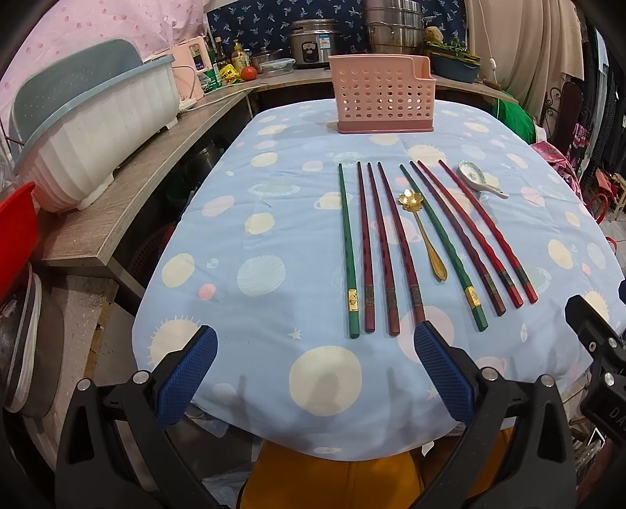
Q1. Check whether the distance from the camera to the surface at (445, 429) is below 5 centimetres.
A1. no

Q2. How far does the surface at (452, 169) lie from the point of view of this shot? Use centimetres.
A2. 29.1 centimetres.

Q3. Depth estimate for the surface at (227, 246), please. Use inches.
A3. About 10.0 inches from the camera.

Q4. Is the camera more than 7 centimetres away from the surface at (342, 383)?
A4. yes

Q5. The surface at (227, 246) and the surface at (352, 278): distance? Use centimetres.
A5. Roughly 14.1 centimetres.

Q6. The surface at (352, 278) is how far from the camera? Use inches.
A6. The camera is 8.0 inches from the surface at (352, 278).

